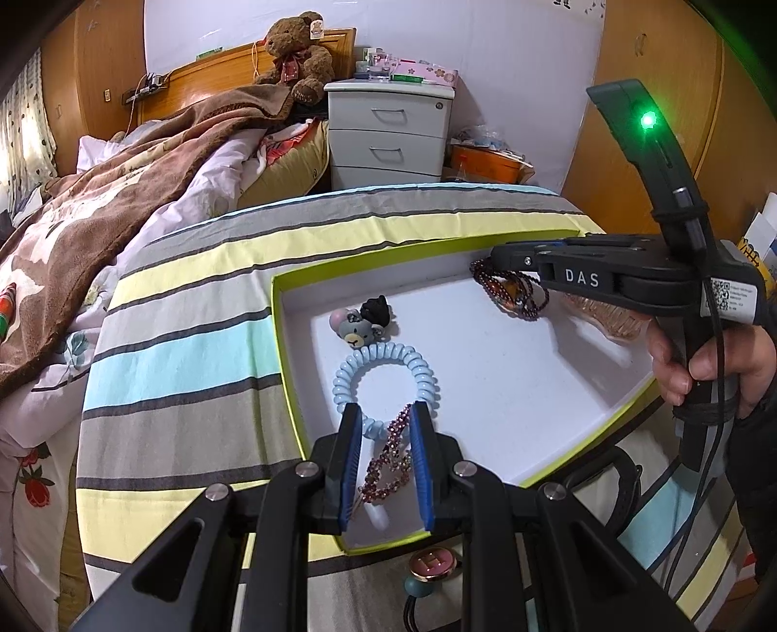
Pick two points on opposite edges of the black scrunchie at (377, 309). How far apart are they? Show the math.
Physical span ~ 1.8 cm
Edges: (369, 298), (382, 327)
Span in the image = sqrt((382 - 369)**2 + (327 - 298)**2) = 32 px
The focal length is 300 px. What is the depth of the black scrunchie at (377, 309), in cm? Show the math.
Depth = focal length * physical span / span in the image = 300 * 1.8 / 32 = 16.9 cm
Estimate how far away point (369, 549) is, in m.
0.08
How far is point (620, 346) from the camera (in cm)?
18.6
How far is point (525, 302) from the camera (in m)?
0.20
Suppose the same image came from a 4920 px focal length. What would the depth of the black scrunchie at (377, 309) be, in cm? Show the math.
Depth = focal length * physical span / span in the image = 4920 * 1.8 / 32 = 276.8 cm
